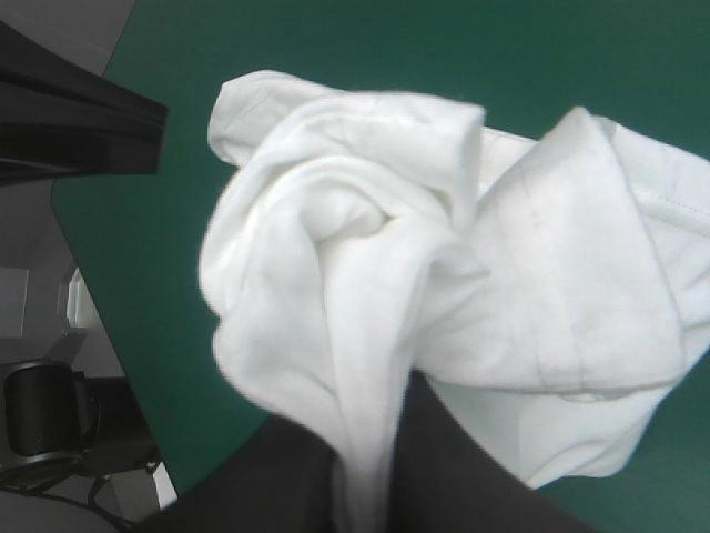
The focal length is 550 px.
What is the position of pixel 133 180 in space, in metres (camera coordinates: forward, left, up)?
(0.563, 0.225, 0.062)

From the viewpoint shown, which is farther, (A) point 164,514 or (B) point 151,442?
(B) point 151,442

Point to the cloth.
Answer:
[444,267]

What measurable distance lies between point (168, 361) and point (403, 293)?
16.94 inches

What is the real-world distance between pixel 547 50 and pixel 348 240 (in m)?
0.25

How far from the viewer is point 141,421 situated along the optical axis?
20.21 inches

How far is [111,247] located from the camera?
22.56 inches

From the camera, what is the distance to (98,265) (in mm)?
585

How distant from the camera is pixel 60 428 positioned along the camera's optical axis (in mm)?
478

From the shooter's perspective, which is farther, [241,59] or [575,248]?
[241,59]

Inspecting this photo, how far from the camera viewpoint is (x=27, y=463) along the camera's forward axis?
0.46 m

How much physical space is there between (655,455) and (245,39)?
0.42 meters

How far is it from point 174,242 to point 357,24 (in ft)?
0.82

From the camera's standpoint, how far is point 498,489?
6.9cm

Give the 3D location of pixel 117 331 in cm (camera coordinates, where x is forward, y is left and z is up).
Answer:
(54.0, 23.2, -8.9)

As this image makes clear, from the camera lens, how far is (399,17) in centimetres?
36.9

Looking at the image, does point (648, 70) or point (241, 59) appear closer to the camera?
point (648, 70)

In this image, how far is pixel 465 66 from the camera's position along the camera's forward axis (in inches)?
13.00
